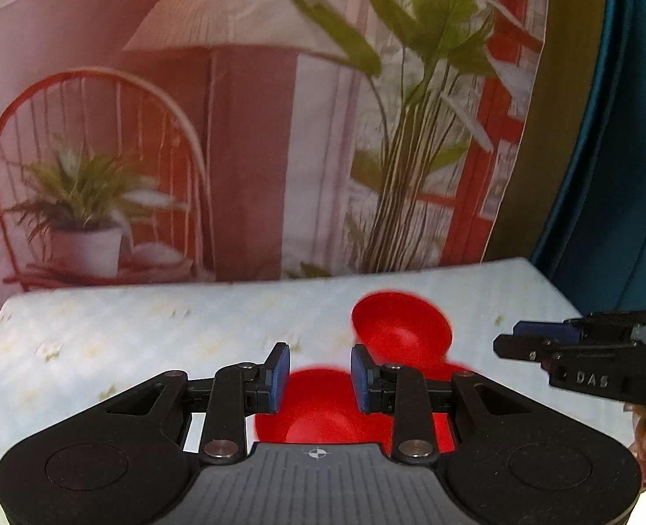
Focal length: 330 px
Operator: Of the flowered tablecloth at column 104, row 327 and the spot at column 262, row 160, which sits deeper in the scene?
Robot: The spot at column 262, row 160 is the farther one.
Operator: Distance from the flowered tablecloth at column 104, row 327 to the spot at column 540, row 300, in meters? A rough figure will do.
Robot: I get 0.66 meters.
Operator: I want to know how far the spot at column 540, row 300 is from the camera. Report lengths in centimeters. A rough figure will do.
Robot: Somewhere near 47 centimeters.
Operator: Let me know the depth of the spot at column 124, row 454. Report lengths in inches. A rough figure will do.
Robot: It's about 2 inches away.
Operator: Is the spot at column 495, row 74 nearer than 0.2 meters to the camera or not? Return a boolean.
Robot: False
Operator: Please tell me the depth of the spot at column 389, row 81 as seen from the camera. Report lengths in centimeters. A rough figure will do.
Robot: I'd say 37 centimeters.
